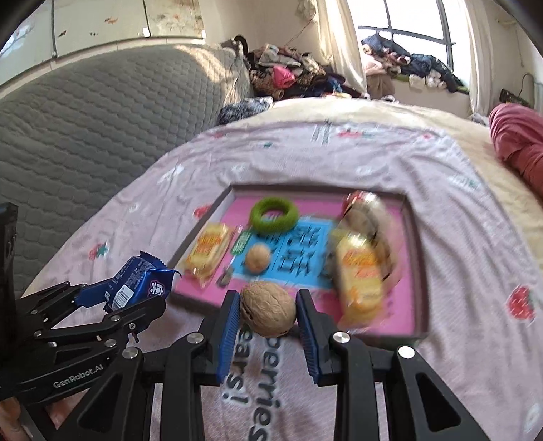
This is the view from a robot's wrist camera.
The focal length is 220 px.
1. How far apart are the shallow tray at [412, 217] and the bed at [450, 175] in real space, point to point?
9.6 in
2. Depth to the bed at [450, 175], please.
14.0 in
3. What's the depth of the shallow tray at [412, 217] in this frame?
10.1 in
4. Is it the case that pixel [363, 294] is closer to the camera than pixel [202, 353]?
no
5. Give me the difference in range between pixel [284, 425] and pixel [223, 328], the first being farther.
1.6 in
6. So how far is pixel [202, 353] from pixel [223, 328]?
0.6 in
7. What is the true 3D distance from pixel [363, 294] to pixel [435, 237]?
7.0 in
